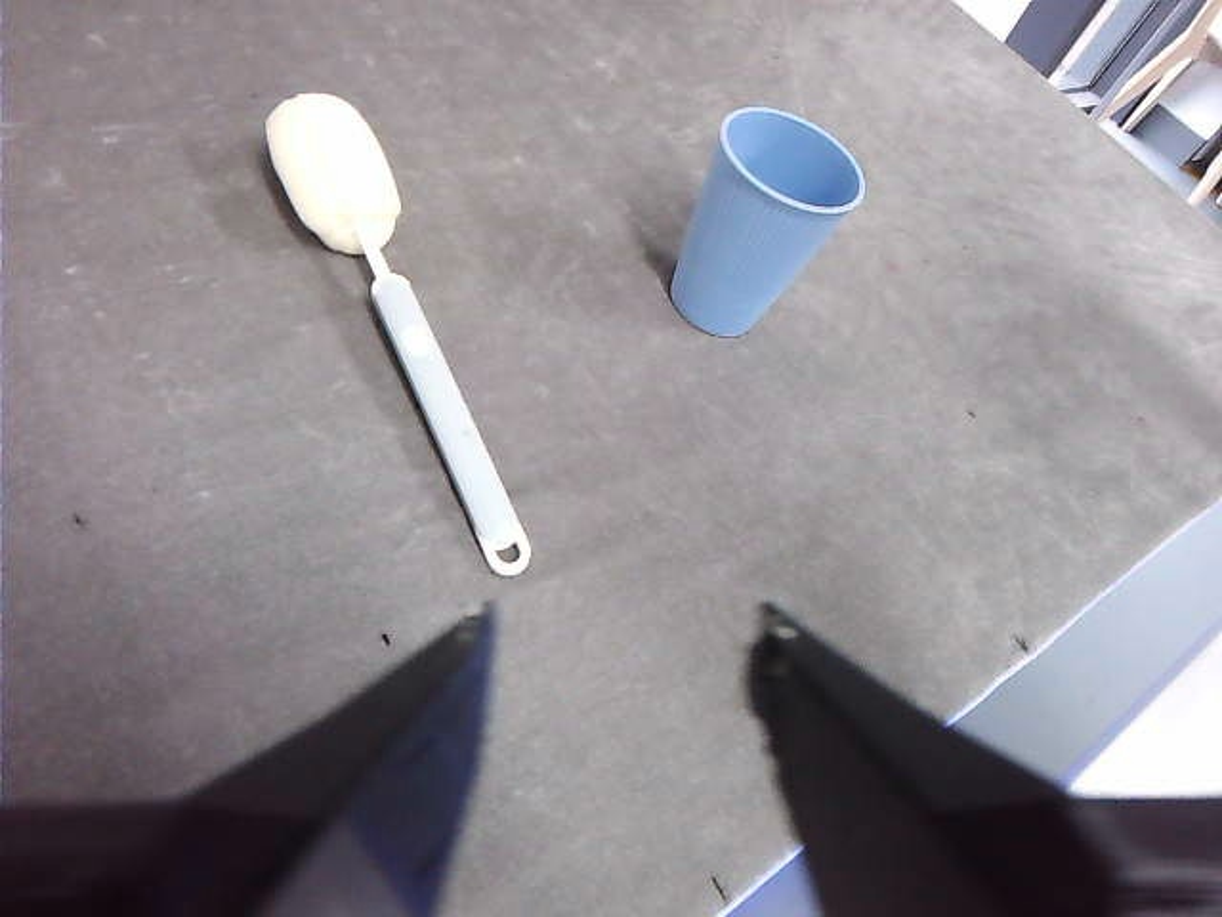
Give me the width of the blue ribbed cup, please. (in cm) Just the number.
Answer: 6.9
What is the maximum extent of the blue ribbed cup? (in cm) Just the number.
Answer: 12.3
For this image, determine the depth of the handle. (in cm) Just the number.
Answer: 38.2
